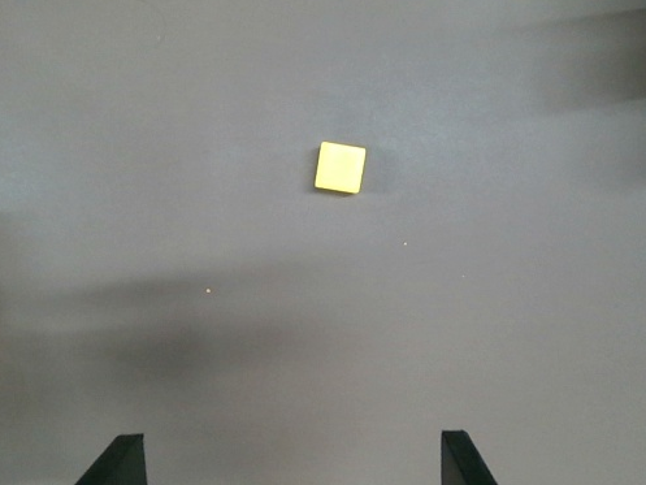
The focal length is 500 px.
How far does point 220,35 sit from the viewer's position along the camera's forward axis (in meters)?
0.582

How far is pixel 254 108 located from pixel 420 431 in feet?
1.467

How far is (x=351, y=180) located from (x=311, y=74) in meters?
0.138

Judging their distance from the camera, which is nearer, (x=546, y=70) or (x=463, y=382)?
(x=546, y=70)

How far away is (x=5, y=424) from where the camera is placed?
639mm

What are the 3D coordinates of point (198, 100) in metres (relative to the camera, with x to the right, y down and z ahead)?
(-0.145, -0.164, 0.590)

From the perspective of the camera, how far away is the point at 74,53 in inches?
23.08

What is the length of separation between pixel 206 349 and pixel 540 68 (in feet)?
1.703

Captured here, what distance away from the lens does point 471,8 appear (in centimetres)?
57.4

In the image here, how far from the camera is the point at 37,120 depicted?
0.595 metres

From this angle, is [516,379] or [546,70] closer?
[546,70]

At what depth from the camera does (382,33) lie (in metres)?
0.578

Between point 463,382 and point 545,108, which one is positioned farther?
point 463,382

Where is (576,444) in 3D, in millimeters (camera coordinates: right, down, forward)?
(326, 259, 630)

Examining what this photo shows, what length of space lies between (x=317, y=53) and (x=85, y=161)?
0.991 feet

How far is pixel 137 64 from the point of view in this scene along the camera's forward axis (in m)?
0.586

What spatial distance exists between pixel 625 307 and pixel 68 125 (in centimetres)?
70.7

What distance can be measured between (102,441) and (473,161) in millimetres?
583

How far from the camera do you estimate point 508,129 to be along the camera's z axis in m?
0.588

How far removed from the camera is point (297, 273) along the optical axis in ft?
2.005

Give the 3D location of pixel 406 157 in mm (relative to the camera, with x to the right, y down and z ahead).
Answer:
(98, -99, 594)
